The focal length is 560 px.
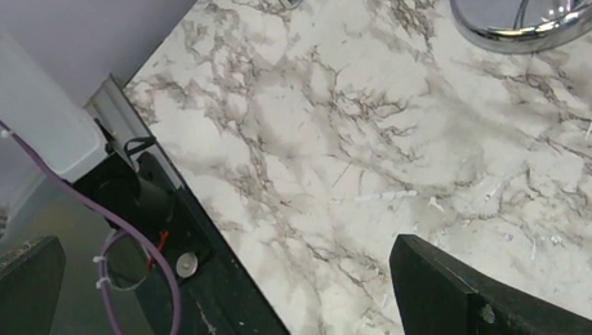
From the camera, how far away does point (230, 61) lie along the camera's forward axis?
2.321ft

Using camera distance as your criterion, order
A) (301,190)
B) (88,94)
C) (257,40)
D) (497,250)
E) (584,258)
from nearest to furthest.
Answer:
(584,258) < (497,250) < (301,190) < (257,40) < (88,94)

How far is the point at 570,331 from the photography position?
0.084 metres

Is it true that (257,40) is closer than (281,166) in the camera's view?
No

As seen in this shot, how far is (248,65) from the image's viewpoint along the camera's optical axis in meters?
0.687

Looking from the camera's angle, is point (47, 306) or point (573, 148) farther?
point (573, 148)

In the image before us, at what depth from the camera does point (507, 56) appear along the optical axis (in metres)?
0.510

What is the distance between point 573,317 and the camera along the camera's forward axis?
3.66 inches

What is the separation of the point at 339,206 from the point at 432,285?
0.422 m

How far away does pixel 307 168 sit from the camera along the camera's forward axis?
0.580 metres

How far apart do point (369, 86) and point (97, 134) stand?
0.274m

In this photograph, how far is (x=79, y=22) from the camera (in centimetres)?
76.7

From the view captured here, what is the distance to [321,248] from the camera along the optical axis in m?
0.535

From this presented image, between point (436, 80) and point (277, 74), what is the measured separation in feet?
0.634

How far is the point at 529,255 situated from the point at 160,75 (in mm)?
535

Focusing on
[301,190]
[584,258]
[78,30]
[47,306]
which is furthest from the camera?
[78,30]

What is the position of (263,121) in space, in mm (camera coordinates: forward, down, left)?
(637, -52, 38)

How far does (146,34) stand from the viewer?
0.837 m

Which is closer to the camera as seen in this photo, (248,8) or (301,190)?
(301,190)

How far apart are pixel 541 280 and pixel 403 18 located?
0.294 metres

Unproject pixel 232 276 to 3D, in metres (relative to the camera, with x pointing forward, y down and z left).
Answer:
(0.575, 0.113, 0.066)

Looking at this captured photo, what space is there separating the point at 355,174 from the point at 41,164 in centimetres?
29.9

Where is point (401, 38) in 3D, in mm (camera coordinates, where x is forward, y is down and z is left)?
(579, -131, -106)
